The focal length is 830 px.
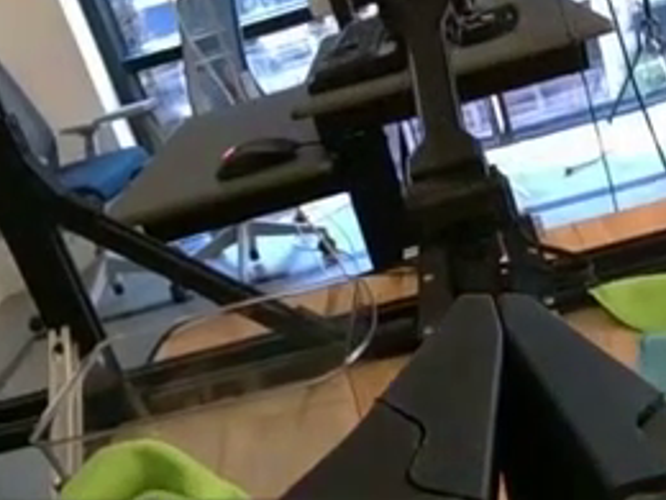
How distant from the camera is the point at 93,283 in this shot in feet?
2.759

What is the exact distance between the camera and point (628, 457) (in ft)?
0.208

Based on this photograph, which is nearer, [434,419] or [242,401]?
[434,419]

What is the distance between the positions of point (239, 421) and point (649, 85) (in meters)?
3.345

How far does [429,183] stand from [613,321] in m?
0.195

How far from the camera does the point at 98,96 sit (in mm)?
3687

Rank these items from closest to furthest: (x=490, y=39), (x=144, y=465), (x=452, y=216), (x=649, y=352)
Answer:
(x=144, y=465) < (x=649, y=352) < (x=452, y=216) < (x=490, y=39)

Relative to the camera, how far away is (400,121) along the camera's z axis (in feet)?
3.744

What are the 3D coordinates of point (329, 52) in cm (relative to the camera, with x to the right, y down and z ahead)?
(-0.3, -31.3, 130.4)

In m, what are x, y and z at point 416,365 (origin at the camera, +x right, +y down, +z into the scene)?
(0.009, 0.011, 0.084)

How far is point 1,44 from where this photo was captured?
11.822ft

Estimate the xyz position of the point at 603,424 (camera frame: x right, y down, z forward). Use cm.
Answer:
(2.3, 1.5, 6.9)

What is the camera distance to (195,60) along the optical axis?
123.50 inches

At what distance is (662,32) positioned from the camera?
3481 mm

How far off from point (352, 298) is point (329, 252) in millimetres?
2417

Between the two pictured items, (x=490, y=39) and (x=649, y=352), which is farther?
(x=490, y=39)

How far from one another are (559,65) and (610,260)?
445mm

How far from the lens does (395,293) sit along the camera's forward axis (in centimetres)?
85.7

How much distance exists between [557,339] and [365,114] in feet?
3.494

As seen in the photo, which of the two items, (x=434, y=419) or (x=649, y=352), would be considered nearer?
(x=434, y=419)

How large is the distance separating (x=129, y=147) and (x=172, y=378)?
298.8cm

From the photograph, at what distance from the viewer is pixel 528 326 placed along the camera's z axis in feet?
0.305

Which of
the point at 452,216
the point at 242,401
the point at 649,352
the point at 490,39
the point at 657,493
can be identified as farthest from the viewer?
the point at 490,39
